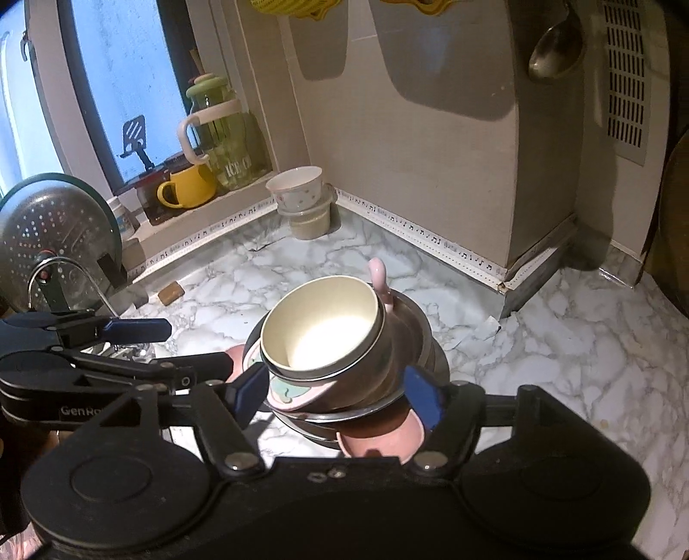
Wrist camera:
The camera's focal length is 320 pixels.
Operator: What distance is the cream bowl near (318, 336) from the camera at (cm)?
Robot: Approx. 30.2 centimetres.
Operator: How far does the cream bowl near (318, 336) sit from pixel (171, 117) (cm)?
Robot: Approx. 58.7 centimetres.
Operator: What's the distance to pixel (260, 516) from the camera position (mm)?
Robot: Approx. 43 millimetres.
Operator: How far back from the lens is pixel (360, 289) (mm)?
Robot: Approx. 296 millimetres.
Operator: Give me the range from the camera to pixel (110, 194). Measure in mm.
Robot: Approx. 535 millimetres.
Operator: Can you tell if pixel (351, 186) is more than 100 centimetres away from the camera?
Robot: No.
